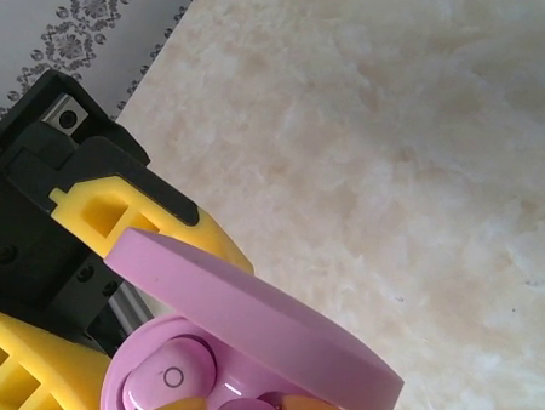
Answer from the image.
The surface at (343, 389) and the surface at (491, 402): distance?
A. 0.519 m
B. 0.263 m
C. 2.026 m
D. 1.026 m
B
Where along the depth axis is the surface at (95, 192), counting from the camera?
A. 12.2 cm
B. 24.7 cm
A
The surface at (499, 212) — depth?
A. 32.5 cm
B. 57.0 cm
A
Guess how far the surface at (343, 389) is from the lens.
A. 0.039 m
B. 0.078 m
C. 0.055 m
B
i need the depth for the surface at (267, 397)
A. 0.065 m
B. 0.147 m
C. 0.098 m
C
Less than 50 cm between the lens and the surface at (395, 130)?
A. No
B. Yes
B
